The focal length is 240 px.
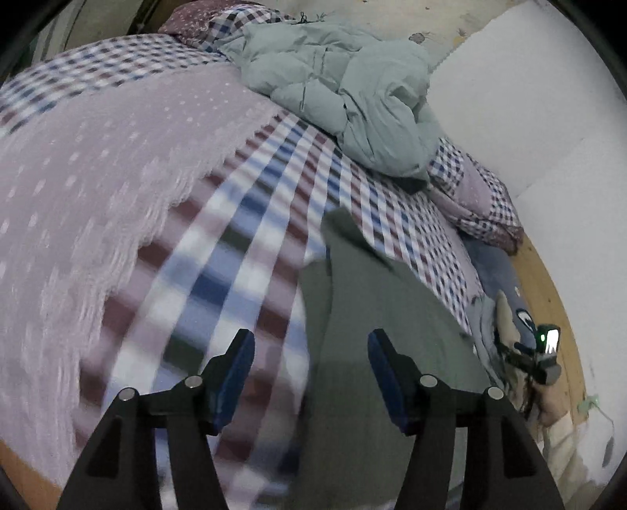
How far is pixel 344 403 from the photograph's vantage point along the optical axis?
0.157 m

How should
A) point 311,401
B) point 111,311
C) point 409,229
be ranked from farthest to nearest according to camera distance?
point 409,229 → point 311,401 → point 111,311

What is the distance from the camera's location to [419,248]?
1.574ft

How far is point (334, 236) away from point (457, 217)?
926mm

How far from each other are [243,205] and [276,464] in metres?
0.211

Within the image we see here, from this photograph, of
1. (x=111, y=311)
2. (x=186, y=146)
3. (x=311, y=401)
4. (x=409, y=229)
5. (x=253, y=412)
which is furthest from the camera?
(x=409, y=229)

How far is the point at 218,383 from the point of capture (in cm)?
7.4

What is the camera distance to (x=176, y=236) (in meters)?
0.150

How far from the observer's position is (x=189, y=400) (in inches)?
2.50

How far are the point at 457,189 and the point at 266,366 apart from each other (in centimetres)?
99.9

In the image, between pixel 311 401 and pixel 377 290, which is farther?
pixel 377 290

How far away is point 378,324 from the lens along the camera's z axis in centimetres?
22.2

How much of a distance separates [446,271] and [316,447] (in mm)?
576

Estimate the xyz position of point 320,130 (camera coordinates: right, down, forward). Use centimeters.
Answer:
(2.7, -31.3, 47.0)

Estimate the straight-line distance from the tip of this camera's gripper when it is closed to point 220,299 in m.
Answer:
0.064

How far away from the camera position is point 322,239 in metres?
0.257

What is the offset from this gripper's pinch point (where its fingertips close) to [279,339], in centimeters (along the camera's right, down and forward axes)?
(-2.0, 1.2, 3.4)

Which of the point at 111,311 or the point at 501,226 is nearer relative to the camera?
the point at 111,311

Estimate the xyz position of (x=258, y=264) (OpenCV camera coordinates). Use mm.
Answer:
(-39, -6, 182)

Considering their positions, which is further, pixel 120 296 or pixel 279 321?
pixel 279 321

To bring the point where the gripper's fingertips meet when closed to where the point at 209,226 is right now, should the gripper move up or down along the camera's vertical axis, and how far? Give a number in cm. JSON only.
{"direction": "up", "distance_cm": 6.9}

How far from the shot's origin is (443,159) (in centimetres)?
73.7

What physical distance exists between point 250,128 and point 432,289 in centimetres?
43.2

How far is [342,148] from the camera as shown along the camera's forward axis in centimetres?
47.4

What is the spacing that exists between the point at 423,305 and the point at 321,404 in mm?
224

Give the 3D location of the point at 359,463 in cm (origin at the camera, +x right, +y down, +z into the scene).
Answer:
(3.7, 13.9, 13.3)

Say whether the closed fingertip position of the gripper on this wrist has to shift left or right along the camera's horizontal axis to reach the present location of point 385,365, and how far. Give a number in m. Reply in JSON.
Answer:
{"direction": "right", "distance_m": 0.031}
